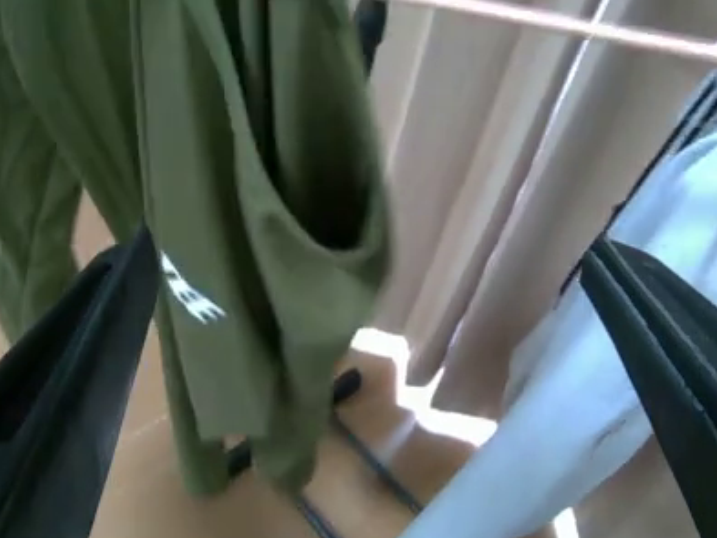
**Is the spot at (489, 227) more in the foreground than the spot at (436, 431)? Write 1 for yes and 0 for no.**
1

**distance from camera to the spot at (460, 385) in cm? Just the number.**
112.4

**What is the distance between the camera and the spot at (407, 314) in cm? Just the number.**
113.8

**The spot at (382, 414) is less than 200 cm from camera, true? Write 1 for yes and 0 for no.**
1

**What depth would a depth sensor at the camera report for the spot at (345, 513) in cm? Just the number.**
101.2

**Camera-to-spot at (418, 300) range in cm? Just the number.**
109.8

**What distance is there between the spot at (345, 513) and the spot at (418, 300) in cm? Just the number.**
39.6

